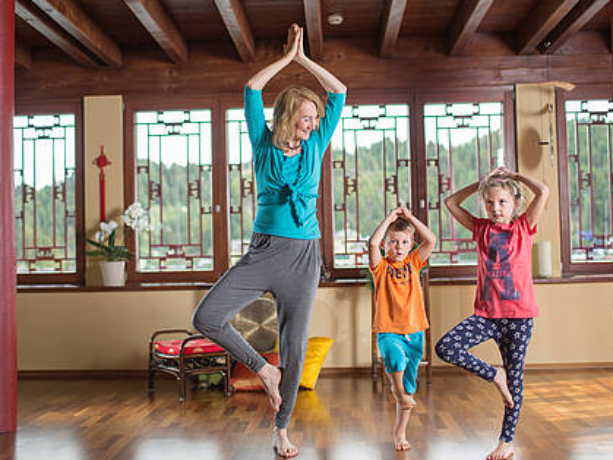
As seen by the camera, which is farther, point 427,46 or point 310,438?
point 427,46

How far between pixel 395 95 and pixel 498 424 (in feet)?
10.4

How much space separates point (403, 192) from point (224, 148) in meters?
1.61

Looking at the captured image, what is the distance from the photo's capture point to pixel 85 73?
20.8 feet

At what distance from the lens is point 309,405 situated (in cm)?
478

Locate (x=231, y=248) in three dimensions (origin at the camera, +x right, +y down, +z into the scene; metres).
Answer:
(-0.65, 0.16, 6.27)

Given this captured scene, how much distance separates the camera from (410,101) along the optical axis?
20.6ft

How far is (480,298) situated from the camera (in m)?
3.36

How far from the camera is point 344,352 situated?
19.4 ft

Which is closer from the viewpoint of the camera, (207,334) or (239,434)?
(207,334)

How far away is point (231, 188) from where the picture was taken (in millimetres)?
6301

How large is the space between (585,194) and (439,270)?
1.45 m

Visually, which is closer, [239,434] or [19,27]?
[239,434]

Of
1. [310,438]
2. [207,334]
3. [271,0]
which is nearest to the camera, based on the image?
[207,334]

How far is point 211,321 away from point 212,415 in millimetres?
1619

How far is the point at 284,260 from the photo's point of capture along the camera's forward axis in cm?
315

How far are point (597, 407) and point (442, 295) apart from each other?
167cm

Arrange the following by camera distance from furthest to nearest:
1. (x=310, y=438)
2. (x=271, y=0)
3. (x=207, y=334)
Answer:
1. (x=271, y=0)
2. (x=310, y=438)
3. (x=207, y=334)

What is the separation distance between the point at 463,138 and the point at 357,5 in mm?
1561

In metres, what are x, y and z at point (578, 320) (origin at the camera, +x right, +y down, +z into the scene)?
(2.22, 0.73, 5.89)

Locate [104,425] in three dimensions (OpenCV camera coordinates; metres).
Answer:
(-1.19, 1.15, 4.26)

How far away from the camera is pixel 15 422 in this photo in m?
4.19

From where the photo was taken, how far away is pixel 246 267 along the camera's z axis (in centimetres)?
313
